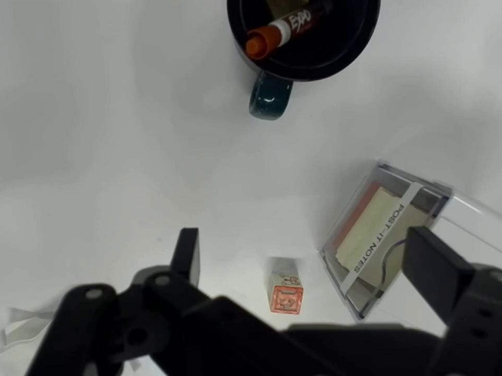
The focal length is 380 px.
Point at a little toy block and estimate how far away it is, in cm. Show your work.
Location: (286, 299)
Endpoints: (283, 312), (287, 274)
Span in pixels = √((287 − 283)² + (312 − 274)²) = 38 px
Actual span ≈ 3.9 cm
Distance = focal length × actual span ÷ span in pixels = 380 × 3.9 ÷ 38 = 39.0 cm
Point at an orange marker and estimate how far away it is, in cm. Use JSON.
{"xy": [282, 34], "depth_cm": 26.6}
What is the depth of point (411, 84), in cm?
36.4
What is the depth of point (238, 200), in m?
0.39
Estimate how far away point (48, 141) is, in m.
0.37
